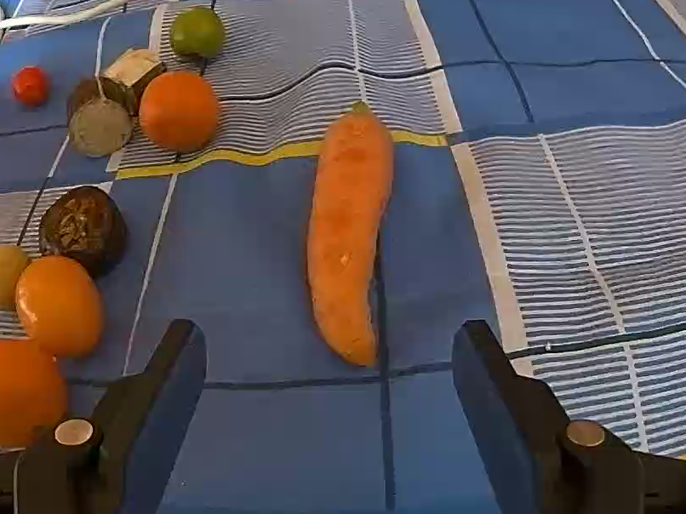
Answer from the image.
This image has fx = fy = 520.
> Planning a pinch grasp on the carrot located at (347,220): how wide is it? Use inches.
1.0 in
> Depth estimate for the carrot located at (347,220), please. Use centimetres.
18.1 cm
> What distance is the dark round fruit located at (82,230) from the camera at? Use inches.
7.7 in
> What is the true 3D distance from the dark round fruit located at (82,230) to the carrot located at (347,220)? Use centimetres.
10.7 cm
